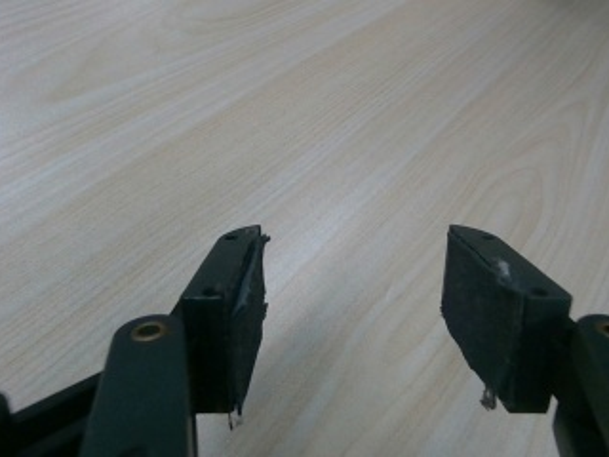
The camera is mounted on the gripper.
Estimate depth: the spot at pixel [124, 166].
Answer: 172 mm
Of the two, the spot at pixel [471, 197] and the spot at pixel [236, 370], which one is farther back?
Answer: The spot at pixel [471, 197]
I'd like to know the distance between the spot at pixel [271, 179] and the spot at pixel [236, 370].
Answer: 111 mm
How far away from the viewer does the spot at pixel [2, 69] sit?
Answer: 193 mm
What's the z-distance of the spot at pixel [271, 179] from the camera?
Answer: 177 mm
